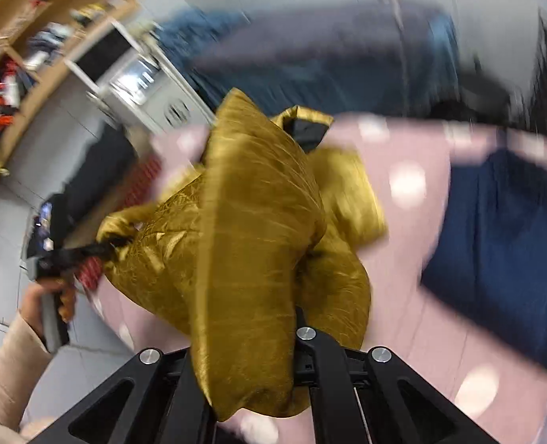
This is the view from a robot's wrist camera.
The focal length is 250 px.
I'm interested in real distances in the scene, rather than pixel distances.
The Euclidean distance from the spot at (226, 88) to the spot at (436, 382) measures 165.2 cm.
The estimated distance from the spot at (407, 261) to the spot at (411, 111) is 76.7 cm.
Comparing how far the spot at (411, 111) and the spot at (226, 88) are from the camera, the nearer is the spot at (411, 111).
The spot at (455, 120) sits 79.9 cm from the camera.
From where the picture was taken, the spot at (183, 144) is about 90.6 cm away.
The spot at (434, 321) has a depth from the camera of 27.9 cm.
